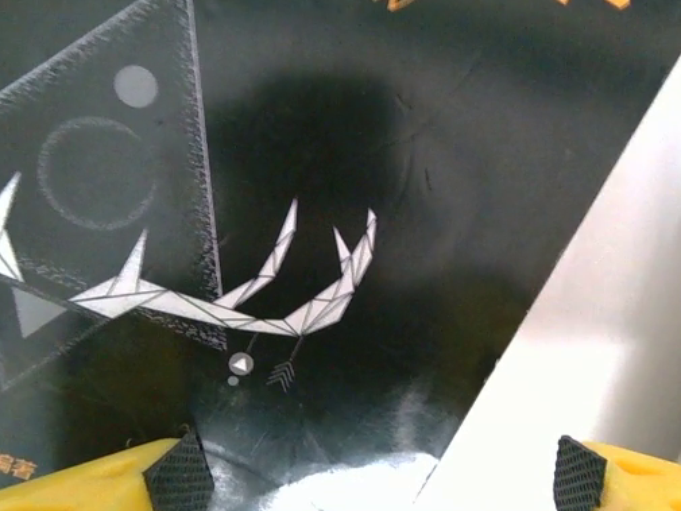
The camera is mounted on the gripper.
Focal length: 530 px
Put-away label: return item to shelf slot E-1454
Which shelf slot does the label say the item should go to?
Shelf slot E-1454
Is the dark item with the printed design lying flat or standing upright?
Flat
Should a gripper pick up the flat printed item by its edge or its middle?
Edge
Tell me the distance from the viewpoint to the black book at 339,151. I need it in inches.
3.5
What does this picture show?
A glossy black item that looks like a book cover, printed with a white geometric antler design, lies on a white surface between two yellow gripper fingers with black pads.
